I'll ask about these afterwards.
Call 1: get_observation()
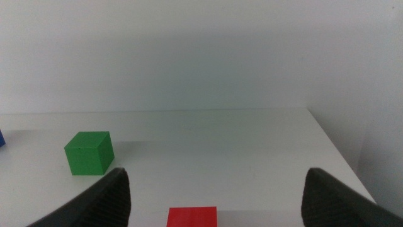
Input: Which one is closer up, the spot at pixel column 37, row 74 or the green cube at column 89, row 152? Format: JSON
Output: {"value": "green cube at column 89, row 152"}
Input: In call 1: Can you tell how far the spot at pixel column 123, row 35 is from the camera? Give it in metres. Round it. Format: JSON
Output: {"value_m": 0.58}
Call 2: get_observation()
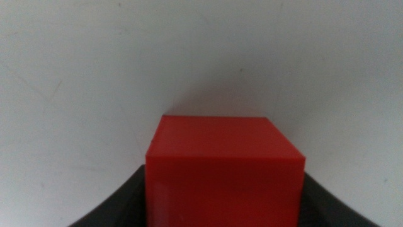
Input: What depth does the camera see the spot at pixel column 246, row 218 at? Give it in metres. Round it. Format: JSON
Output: {"value_m": 0.10}
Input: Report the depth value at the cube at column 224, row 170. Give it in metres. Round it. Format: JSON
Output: {"value_m": 0.09}
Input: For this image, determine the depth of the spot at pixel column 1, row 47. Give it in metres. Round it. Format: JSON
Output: {"value_m": 0.12}
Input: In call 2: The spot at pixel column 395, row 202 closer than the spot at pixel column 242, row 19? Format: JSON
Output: {"value": false}
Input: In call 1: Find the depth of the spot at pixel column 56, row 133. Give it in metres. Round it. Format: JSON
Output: {"value_m": 0.54}
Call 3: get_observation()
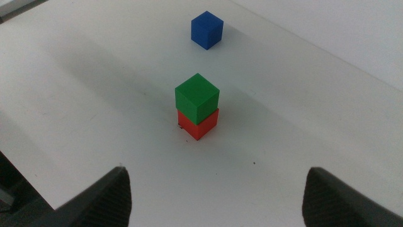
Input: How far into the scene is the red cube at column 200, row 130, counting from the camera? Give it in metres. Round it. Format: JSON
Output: {"value_m": 0.48}
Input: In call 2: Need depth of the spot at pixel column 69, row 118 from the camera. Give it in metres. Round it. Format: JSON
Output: {"value_m": 0.13}
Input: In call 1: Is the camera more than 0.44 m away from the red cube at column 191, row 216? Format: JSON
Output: {"value": false}
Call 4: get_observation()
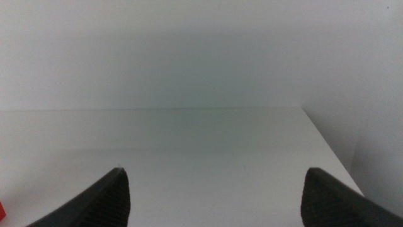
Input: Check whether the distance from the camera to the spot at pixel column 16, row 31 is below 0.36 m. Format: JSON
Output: {"value": false}
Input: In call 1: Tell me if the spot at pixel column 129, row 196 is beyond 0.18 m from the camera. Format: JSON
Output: {"value": false}
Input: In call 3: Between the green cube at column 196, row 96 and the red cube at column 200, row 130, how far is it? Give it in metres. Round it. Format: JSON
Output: {"value_m": 0.08}
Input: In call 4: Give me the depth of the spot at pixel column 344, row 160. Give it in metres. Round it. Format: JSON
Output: {"value_m": 0.71}
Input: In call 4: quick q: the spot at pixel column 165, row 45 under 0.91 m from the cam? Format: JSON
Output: {"value": true}
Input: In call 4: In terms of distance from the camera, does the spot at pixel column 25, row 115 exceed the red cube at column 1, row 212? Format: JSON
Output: {"value": true}
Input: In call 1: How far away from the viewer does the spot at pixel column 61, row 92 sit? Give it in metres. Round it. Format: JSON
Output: {"value_m": 0.64}
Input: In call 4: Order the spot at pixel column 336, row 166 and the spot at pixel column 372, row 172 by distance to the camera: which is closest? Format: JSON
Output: {"value": "spot at pixel column 336, row 166"}
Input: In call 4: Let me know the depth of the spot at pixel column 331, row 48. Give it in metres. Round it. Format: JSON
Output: {"value_m": 0.59}
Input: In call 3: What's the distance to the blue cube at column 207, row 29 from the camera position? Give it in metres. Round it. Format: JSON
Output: {"value_m": 0.58}
